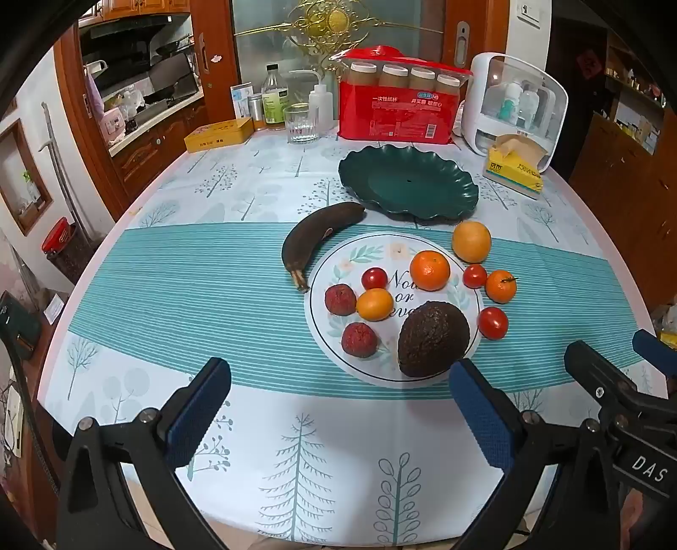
the surface at [290, 77] ↔ the plate at [338, 250] distance - 54.5 cm
the surface at [485, 284] ↔ the table at [295, 423] distance - 25.2 cm
the surface at [173, 103] ↔ the surface at [404, 100] distance - 183.9 cm
the surface at [526, 177] ↔ the surface at [228, 317] distance - 58.6 cm
the surface at [485, 284] or the plate at [338, 250] in front - the surface at [485, 284]
depth at the table at [295, 423] - 20.0 cm
the surface at [526, 177] depth estimate - 39.6 cm
